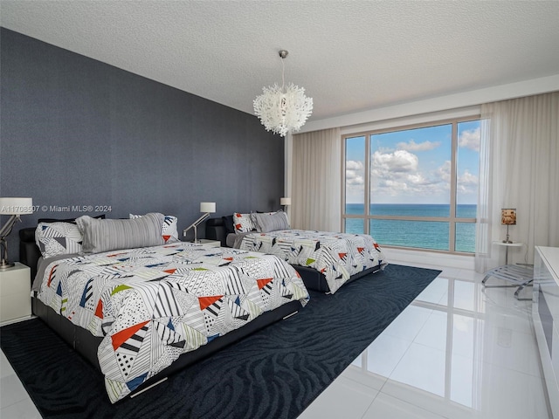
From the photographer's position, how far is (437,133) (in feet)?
46.6

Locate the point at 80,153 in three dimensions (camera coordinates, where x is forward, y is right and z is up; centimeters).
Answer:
(351, -233, 66)

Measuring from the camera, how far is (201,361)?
2061mm

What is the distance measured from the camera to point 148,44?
3.28m

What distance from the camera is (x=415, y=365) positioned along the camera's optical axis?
205 centimetres

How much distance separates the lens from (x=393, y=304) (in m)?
3.22

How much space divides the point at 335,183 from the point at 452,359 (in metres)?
4.33

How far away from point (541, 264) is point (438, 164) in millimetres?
11913

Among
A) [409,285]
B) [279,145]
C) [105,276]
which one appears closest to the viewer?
[105,276]

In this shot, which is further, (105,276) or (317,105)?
(317,105)

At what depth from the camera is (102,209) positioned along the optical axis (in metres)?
3.70

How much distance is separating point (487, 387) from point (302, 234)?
2.96 m

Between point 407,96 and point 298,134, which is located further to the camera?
point 298,134

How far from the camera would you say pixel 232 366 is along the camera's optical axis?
6.61 ft

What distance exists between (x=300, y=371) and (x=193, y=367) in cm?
71

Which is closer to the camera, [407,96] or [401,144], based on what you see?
[407,96]

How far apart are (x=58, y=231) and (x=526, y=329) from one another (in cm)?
440

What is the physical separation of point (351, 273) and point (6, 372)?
3.36 m

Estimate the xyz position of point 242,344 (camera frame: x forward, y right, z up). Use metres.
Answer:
(2.33, -0.29, -1.05)

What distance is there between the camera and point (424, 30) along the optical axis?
297 cm

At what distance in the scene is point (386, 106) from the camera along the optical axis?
544 centimetres

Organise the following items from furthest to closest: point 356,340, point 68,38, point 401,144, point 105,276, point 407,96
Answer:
point 401,144 → point 407,96 → point 68,38 → point 356,340 → point 105,276

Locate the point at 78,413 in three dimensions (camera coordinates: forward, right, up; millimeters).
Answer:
(1560, -1051, -1065)
